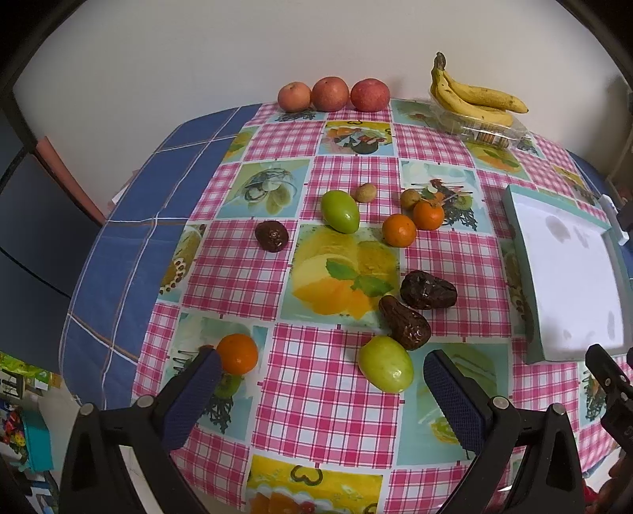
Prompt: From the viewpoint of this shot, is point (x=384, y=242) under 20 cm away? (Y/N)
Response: N

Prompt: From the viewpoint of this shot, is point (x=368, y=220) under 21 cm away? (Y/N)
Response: N

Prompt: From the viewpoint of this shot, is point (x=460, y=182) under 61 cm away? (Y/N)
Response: Y

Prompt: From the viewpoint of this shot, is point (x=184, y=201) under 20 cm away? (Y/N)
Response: N

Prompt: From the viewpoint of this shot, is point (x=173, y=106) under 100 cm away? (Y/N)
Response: Y

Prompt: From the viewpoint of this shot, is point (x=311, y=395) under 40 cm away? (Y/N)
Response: Y

